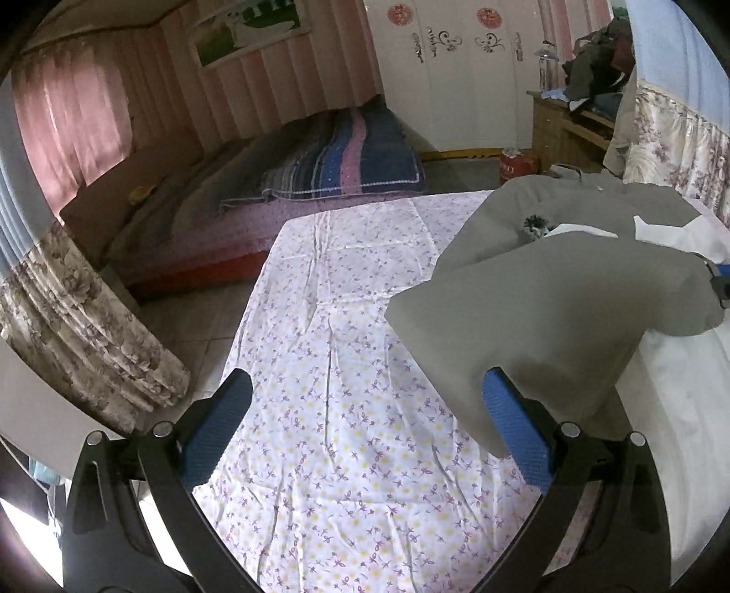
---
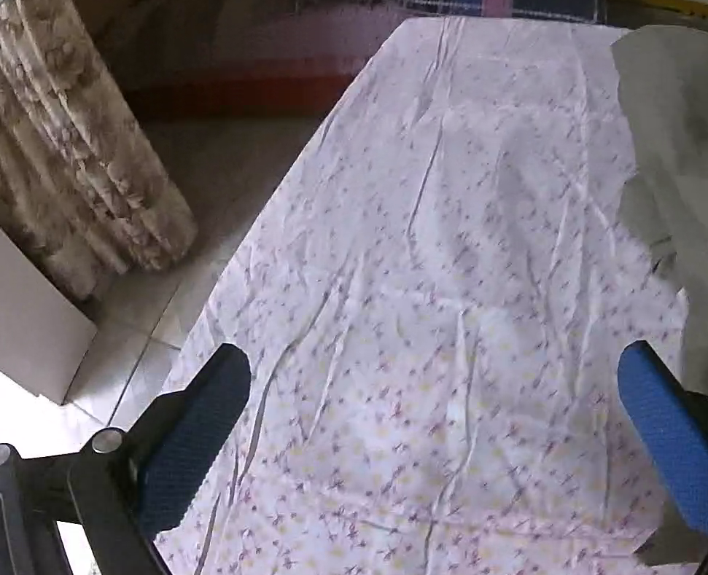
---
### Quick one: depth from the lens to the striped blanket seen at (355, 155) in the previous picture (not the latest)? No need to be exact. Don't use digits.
Forty-six inches

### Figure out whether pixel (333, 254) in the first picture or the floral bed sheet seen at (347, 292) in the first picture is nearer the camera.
The floral bed sheet seen at (347, 292) in the first picture

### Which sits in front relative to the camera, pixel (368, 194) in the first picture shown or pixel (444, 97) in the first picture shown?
Pixel (368, 194) in the first picture shown

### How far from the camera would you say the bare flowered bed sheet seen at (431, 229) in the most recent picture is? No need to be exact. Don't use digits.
Eleven inches

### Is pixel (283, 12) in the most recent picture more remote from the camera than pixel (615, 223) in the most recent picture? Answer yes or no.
Yes

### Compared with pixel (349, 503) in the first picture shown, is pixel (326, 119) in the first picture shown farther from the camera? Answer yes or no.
Yes

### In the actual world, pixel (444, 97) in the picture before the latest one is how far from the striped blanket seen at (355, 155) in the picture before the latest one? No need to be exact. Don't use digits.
Fifty-seven inches

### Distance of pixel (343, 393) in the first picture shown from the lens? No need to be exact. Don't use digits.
Eight inches

